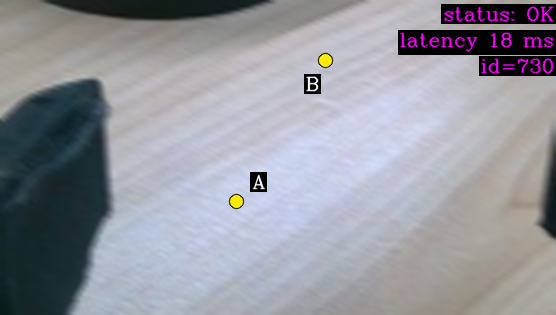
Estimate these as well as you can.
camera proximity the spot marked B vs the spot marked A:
The spot marked A.
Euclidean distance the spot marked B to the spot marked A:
5.5 cm.
